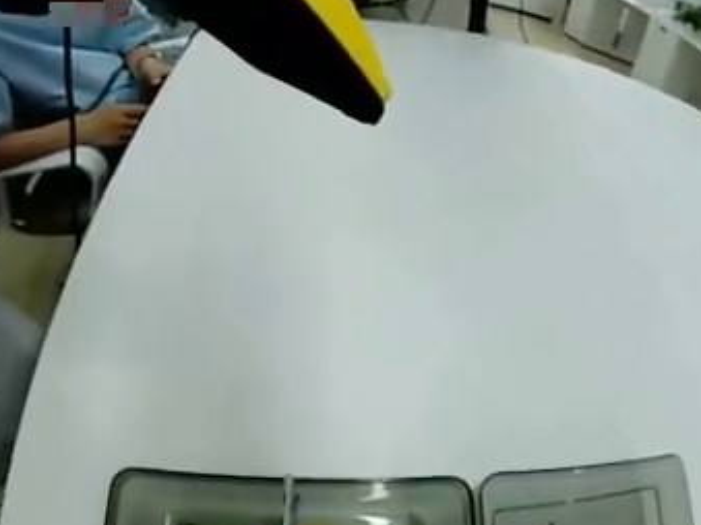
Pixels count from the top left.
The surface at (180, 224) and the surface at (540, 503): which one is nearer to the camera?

surface at (540, 503)

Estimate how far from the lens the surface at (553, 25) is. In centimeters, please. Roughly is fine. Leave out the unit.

403

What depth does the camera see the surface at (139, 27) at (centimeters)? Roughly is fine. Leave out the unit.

80

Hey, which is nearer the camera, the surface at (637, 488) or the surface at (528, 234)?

surface at (637, 488)

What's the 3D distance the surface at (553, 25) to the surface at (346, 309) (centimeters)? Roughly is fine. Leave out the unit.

525

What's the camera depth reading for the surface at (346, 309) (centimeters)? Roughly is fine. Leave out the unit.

22

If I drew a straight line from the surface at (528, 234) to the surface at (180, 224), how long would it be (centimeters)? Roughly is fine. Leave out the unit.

22

